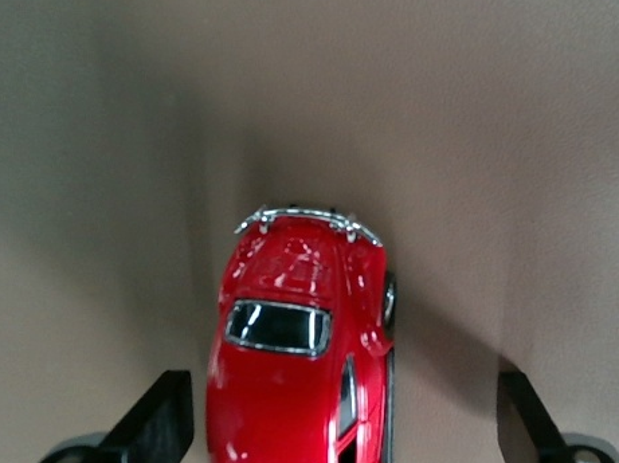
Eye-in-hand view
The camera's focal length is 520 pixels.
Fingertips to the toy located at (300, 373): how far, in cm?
It measures 4.8 cm.
